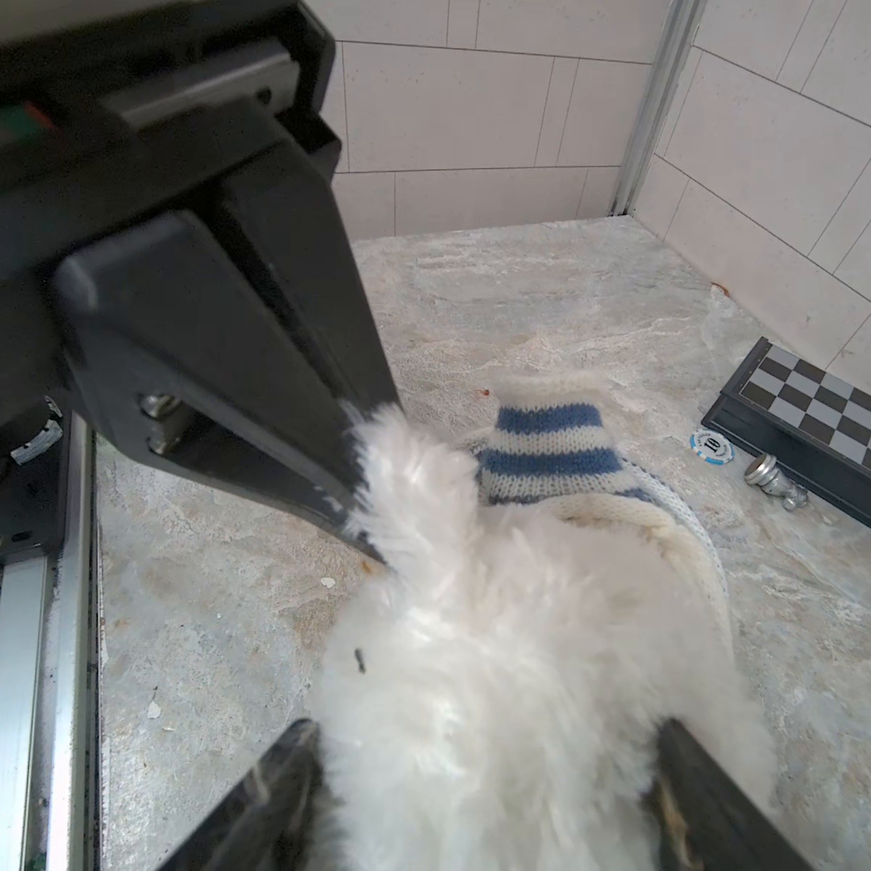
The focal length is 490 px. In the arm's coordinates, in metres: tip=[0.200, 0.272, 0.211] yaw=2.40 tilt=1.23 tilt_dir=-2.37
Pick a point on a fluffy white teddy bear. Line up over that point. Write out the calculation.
Fluffy white teddy bear: at (525, 641)
Spot straight below the gripper: (468, 749)
Gap right in the picture ≈ 0.007 m
Gap up in the picture ≈ 0.010 m
Picture right, in the arm's axes = (cos(yaw), sin(yaw)) = (cos(2.40), sin(2.40)) = (-0.737, 0.675)
Picture up, in the arm's axes = (-sin(yaw), cos(yaw)) = (-0.675, -0.737)
Move = gap right · picture right + gap up · picture up = 0.007 · (-0.737, 0.675) + 0.010 · (-0.675, -0.737) = (-0.012, -0.003) m
Target = tip + move = (0.200, 0.272) + (-0.012, -0.003) = (0.188, 0.269) m
Length of the move = √((-0.012)² + (-0.003)²) = 0.012 m
Lined up before moving (within 0.02 m)? 0.012 < 0.02, so yes
